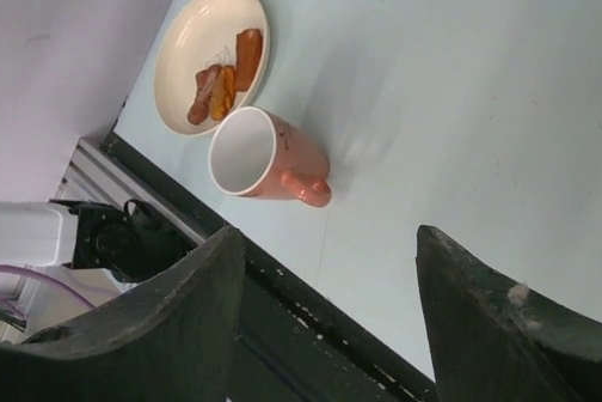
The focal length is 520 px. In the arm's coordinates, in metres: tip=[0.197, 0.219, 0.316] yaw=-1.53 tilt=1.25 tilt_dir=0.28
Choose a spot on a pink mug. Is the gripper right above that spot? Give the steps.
Pink mug: pixel (283, 160)
Where the gripper would land: (558, 292)
Offset right in the picture ≈ -0.193 m
Offset up in the picture ≈ 0.113 m
Picture right, in the arm's axes = (cos(yaw), sin(yaw)) = (cos(-1.53), sin(-1.53)) = (0.041, -0.999)
Picture up, in the arm's axes = (-sin(yaw), cos(yaw)) = (0.999, 0.041)
Move = offset right × picture right + offset up × picture up = -0.193 × (0.041, -0.999) + 0.113 × (0.999, 0.041) = (0.105, 0.197) m
New position = tip + move = (0.197, 0.219) + (0.105, 0.197) = (0.302, 0.416) m
Distance to move = √(0.105² + 0.197²) = 0.223 m
Lined up (within 0.02 m)? 0.223 ≥ 0.02, so no
